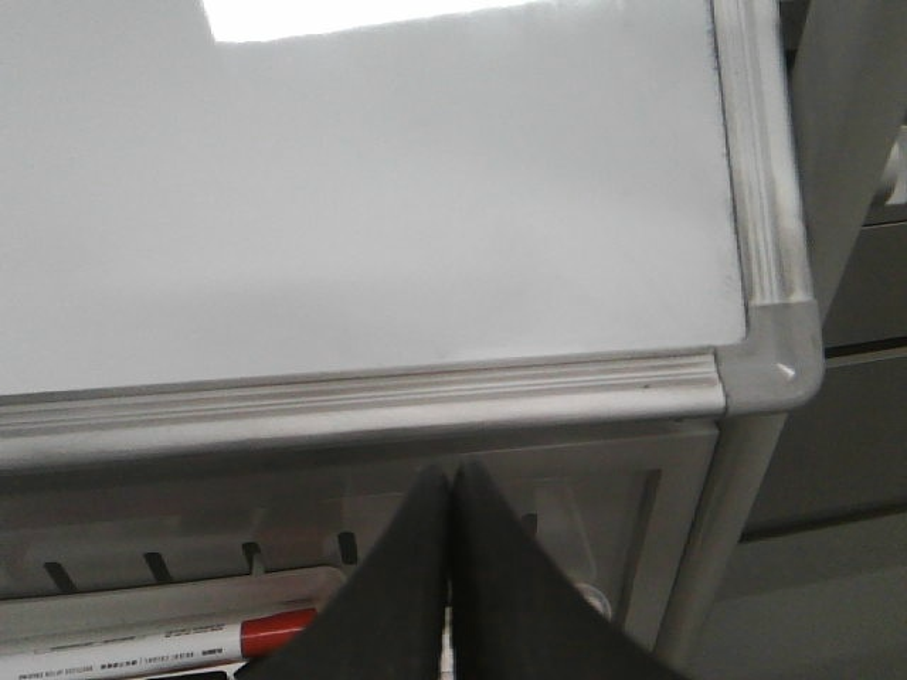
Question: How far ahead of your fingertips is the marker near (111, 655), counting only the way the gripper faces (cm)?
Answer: 12.5

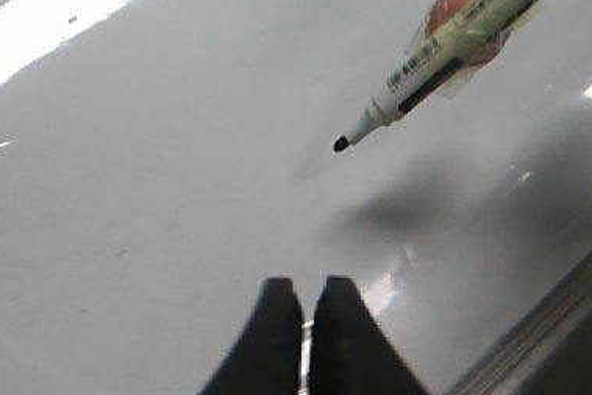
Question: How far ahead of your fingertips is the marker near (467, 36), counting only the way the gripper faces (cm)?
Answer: 14.0

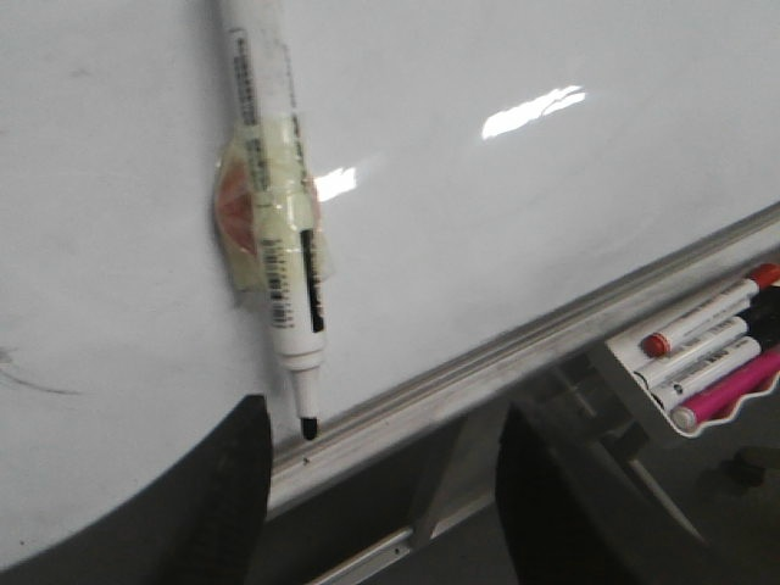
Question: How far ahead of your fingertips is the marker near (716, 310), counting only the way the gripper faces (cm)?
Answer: 29.5

